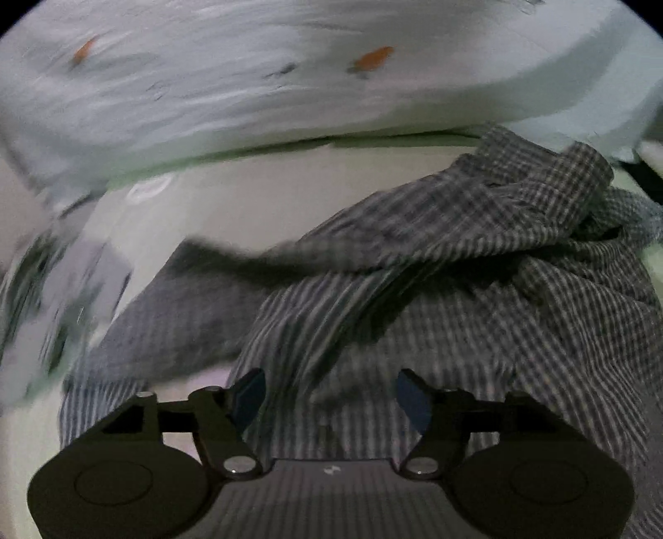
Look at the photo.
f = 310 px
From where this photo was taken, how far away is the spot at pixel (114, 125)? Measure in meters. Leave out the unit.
0.361

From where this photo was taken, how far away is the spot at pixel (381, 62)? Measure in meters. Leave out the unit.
0.330

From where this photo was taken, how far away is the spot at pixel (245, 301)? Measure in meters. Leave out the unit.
0.267

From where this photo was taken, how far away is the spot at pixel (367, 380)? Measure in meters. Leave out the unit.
0.210

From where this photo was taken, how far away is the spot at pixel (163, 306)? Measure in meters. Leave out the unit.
0.276

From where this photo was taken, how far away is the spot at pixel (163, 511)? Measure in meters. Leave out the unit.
0.042

